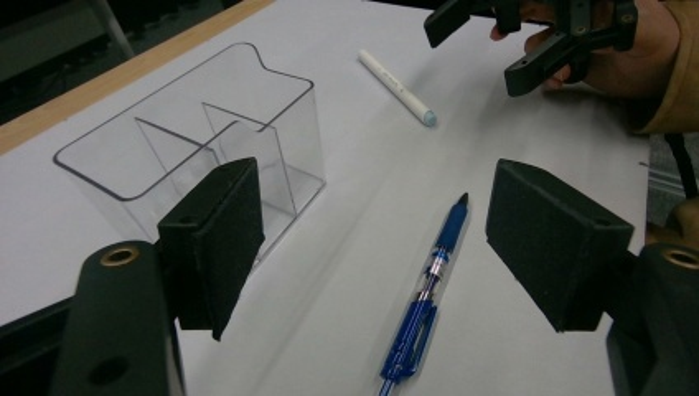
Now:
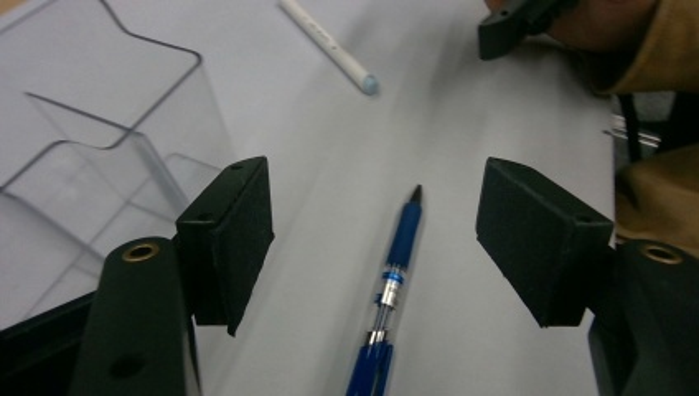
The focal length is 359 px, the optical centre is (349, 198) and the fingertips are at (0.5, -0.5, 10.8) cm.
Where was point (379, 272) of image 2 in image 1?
[429, 254]
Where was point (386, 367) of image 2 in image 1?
[430, 322]
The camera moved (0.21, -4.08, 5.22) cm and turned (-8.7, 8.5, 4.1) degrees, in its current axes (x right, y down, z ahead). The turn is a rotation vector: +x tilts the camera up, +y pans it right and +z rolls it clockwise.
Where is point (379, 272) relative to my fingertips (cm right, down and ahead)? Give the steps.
Match in image 1: (429, 254)
Lens distortion: small
With the camera's turn undone = (429, 254) rotated by (8.7, -8.5, -4.1) degrees = (376, 195)
Disparity in y = 195 − 272 = -77 px
Pixels from centre = 195 − 198 = -3 px
Depth = (focal length × move down − pixels from centre × move ahead) / disparity = (359 × (-4.08) − (-3) × 5.22) / (-77) = (-1464.72 − (-15.66)) / (-77) = -1449.06 / (-77) = 18.8 cm
Right of the camera = (x − centre x) × depth / focal length = (379 − 349) × 18.8 / 359 = 1.6 cm
Down from the camera = (y − centre y) × depth / focal length = (272 − 198) × 18.8 / 359 = 3.9 cm
From the fingertips = (right, down, depth) − fingertips = (1.6, 3.9, 18.8) − (0.5, -0.5, 10.8) = (1.1, 4.4, 8.0) cm
Would closing now pinch that exact spot? no
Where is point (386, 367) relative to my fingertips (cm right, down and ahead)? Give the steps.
Match in image 1: (430, 322)
Lens distortion: small
With the camera's turn undone = (430, 322) rotated by (8.7, -8.5, -4.1) degrees = (380, 258)
Disparity in y = 258 − 367 = -109 px
Pixels from centre = 258 − 198 = 60 px
Depth = (focal length × move down − pixels from centre × move ahead) / disparity = (359 × (-4.08) − 60 × 5.22) / (-109) = (-1464.72 − 313.2) / (-109) = -1777.92 / (-109) = 16.3 cm
Right of the camera = (x − centre x) × depth / focal length = (386 − 349) × 16.3 / 359 = 1.7 cm
Down from the camera = (y − centre y) × depth / focal length = (367 − 198) × 16.3 / 359 = 7.7 cm
From the fingertips = (right, down, depth) − fingertips = (1.7, 7.7, 16.3) − (0.5, -0.5, 10.8) = (1.2, 8.2, 5.5) cm
Would closing now pinch that exact spot? no
